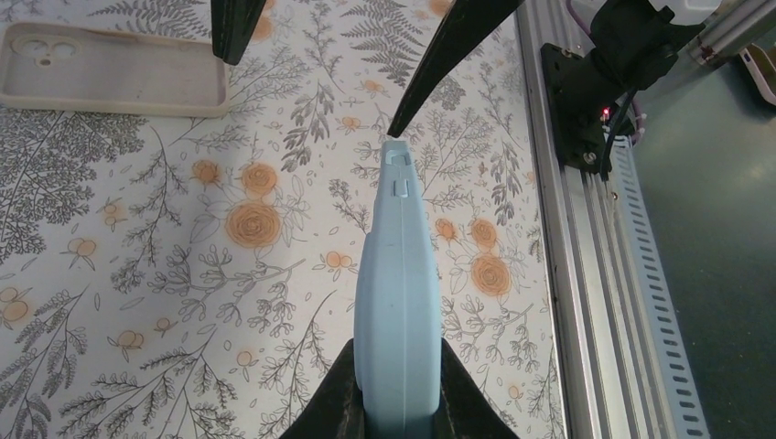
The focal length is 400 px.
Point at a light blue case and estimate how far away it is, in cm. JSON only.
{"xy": [397, 336], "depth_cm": 6.3}
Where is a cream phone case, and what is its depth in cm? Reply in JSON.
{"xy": [76, 69], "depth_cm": 30.0}
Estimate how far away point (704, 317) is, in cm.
41.0
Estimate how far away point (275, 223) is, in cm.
30.3
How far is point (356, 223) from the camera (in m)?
0.327
